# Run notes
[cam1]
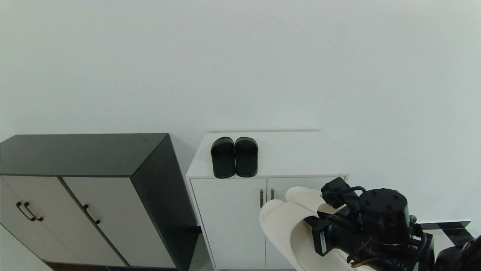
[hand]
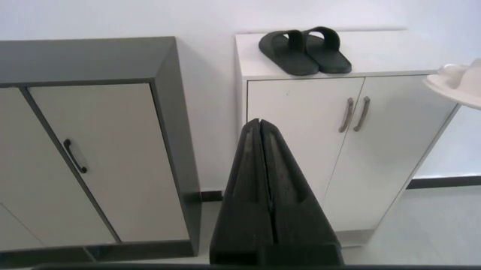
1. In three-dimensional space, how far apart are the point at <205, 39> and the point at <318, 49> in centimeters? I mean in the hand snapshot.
28 cm
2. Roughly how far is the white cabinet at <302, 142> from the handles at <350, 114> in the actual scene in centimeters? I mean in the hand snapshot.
11 cm
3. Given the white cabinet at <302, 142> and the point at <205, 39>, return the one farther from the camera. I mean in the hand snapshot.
the point at <205, 39>
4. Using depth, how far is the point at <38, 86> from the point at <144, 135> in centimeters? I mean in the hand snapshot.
18 cm
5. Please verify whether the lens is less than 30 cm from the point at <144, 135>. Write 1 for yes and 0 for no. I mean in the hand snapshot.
0
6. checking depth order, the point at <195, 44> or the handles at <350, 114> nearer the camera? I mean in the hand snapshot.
the handles at <350, 114>
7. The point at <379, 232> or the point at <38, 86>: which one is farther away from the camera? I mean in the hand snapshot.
the point at <379, 232>
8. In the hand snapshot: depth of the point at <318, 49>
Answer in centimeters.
46 cm
